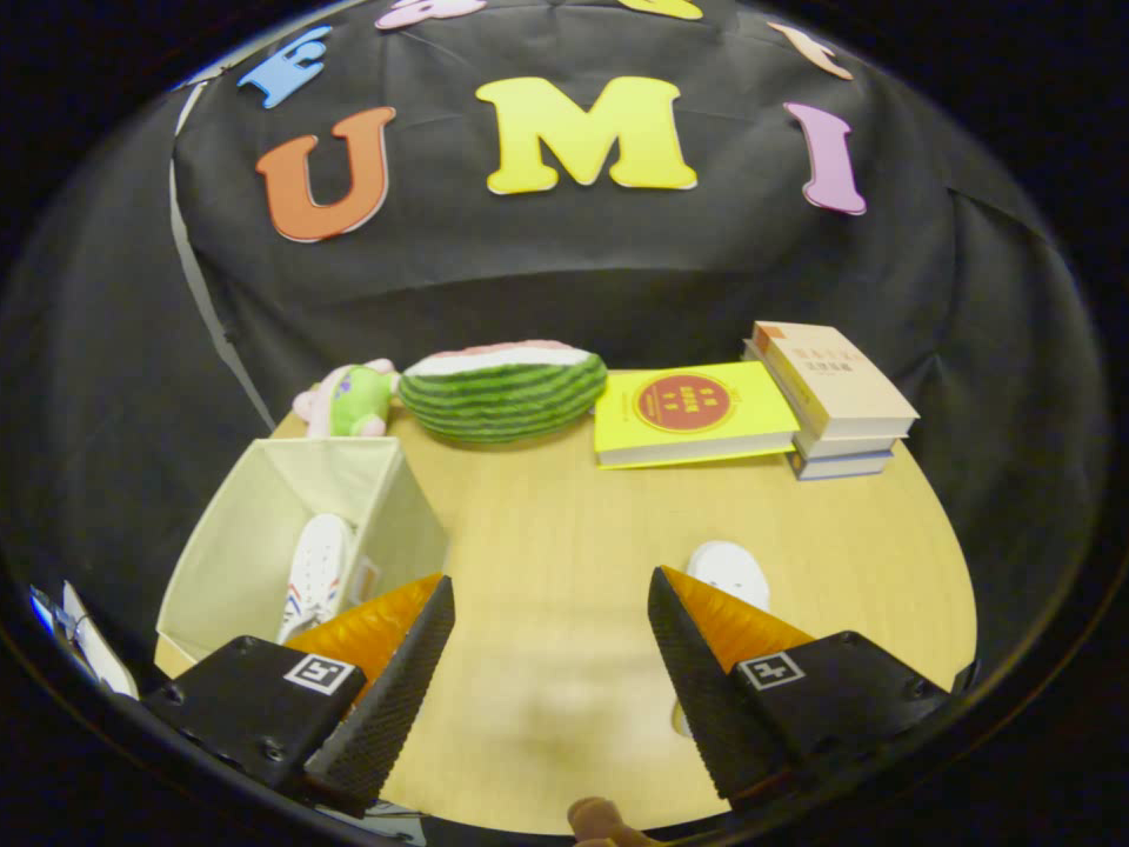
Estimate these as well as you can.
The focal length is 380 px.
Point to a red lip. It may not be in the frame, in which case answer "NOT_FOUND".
NOT_FOUND
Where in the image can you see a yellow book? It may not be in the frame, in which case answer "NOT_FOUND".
(693, 415)
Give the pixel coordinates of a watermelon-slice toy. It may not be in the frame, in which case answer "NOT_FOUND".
(501, 392)
